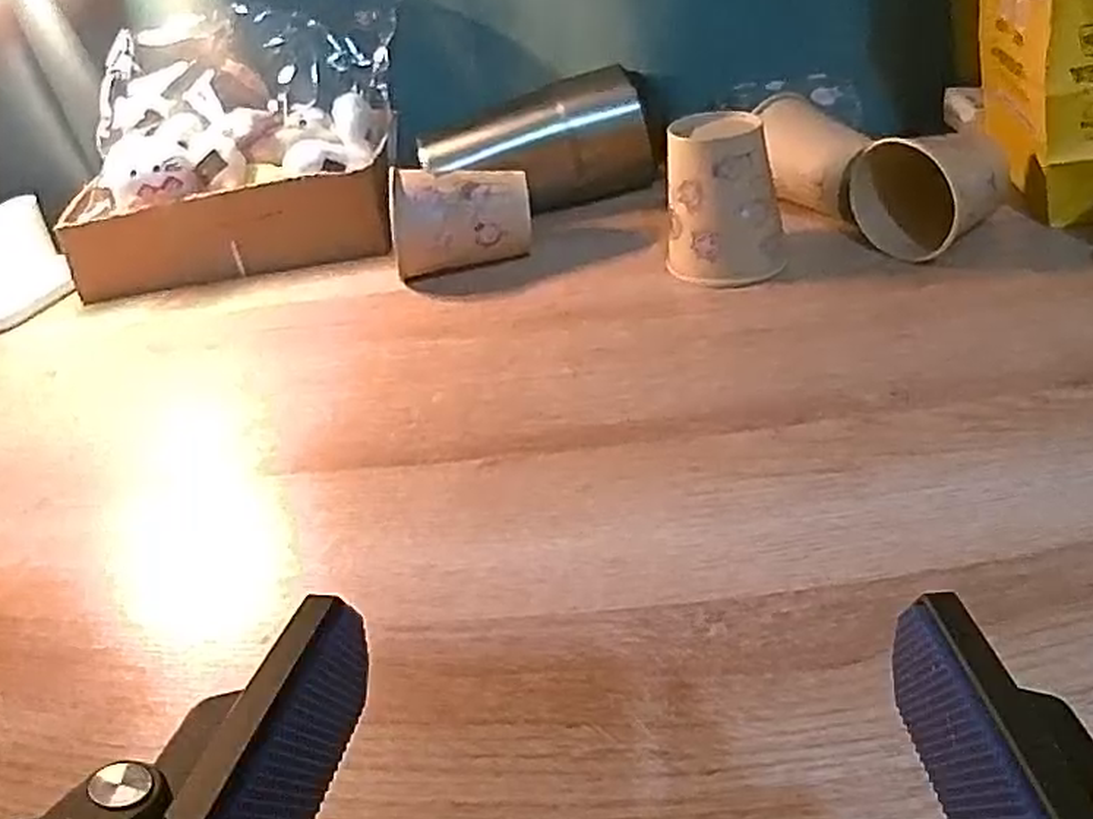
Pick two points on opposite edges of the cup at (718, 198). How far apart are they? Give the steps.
Physical size ≈ 5.9 cm
Edge pixels: (669, 198), (774, 198)
Size in the image = 774 − 669 = 105 px
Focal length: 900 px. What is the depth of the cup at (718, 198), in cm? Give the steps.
Distance = focal length × physical size ÷ size in the image = 900 × 5.9 ÷ 105 = 50.6 cm
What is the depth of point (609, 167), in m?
0.612
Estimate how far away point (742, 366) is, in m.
0.431
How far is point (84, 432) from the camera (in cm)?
44.9
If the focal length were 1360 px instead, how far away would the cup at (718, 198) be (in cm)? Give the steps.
Distance = focal length × physical size ÷ size in the image = 1360 × 5.9 ÷ 105 = 76.4 cm
